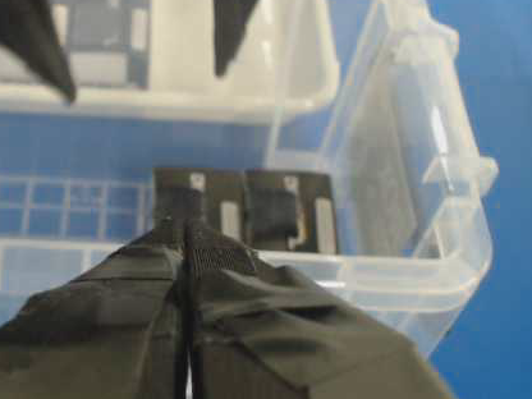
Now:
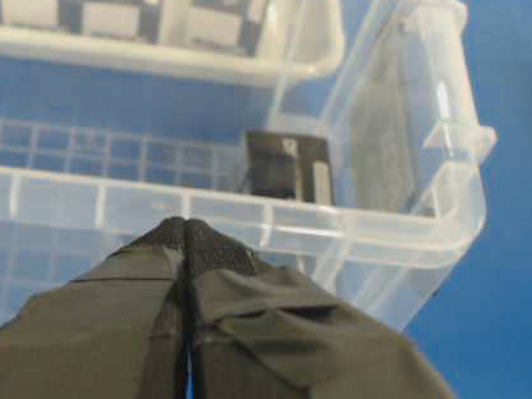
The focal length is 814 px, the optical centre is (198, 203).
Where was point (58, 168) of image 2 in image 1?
[52, 225]
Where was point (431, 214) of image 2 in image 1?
[435, 254]
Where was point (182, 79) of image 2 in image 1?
[175, 123]
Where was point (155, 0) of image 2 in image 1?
[142, 45]
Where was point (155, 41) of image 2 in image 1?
[145, 86]
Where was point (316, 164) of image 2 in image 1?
[318, 201]
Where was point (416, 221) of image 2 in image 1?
[419, 264]
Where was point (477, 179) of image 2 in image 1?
[480, 214]
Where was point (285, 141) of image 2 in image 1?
[286, 179]
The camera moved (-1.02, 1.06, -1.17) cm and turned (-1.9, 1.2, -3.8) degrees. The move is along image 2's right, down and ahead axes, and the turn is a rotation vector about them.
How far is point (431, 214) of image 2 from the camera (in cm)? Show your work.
In image 1: (435, 254)
Lens distortion: small
Corrected for the turn = (435, 254) rotated by (1.9, -1.2, 3.8) degrees = (413, 242)
Shift in y = 242 - 214 = 28 px
Pixels from centre = 242 - 203 = 39 px
Depth = (focal length · move down - pixels from centre · move ahead) / shift = (814 · 1.06 - 39 · (-1.17)) / 28 = (862.84 - (-45.63)) / 28 = 908.47 / 28 = 32.4 cm
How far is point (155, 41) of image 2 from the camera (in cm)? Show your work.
In image 1: (145, 86)
Lens distortion: small
Corrected for the turn = (145, 86) rotated by (1.9, -1.2, 3.8) degrees = (136, 54)
Shift in x = 136 - 155 = -19 px
Pixels from centre = 136 - 198 = -62 px
Depth = (focal length · move right - pixels from centre · move ahead) / shift = (814 · (-1.02) - (-62) · (-1.17)) / (-19) = (-830.28 - 72.54) / (-19) = -902.82 / (-19) = 47.5 cm
